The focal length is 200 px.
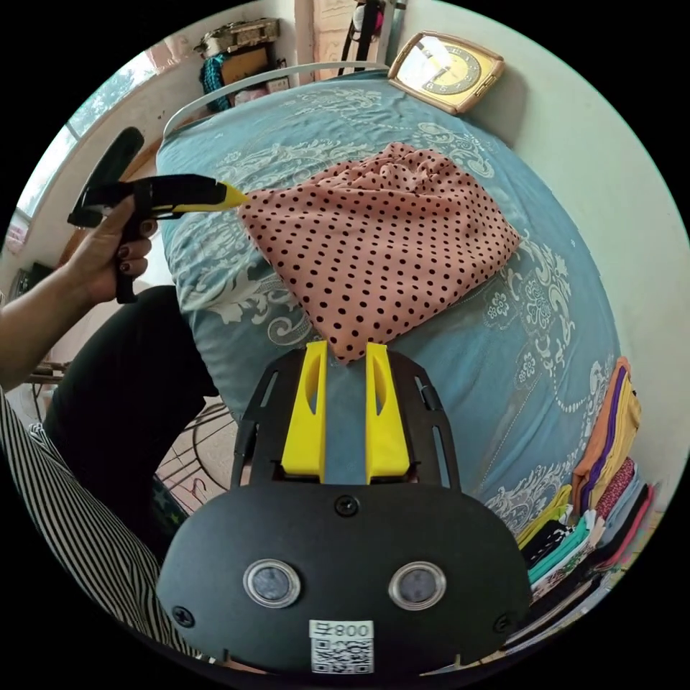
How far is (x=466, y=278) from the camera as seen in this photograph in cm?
26.6

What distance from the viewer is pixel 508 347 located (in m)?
0.29

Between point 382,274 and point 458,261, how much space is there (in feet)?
0.43

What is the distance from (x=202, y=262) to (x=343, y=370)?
0.956 feet

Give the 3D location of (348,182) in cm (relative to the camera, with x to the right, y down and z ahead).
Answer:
(0.8, -28.9, 27.5)

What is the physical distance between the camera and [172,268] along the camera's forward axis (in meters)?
0.27

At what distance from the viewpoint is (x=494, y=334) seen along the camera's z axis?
28.9cm

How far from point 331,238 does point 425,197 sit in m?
0.19

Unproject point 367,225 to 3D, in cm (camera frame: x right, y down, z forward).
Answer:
(3.6, -19.0, 27.0)

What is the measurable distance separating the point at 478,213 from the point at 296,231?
34.6 cm

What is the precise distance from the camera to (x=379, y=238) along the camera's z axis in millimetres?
267

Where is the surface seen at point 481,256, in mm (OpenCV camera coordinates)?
(235, -161, 276)

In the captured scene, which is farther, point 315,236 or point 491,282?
point 491,282

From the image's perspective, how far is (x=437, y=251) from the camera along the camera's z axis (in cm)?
26.9

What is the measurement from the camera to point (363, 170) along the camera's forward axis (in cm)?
27.7

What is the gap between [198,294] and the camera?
10.29 inches

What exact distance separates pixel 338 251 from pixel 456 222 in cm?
22.7

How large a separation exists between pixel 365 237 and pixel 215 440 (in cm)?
113.9

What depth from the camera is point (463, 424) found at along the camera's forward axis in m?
0.27

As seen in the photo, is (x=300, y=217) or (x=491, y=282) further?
(x=491, y=282)
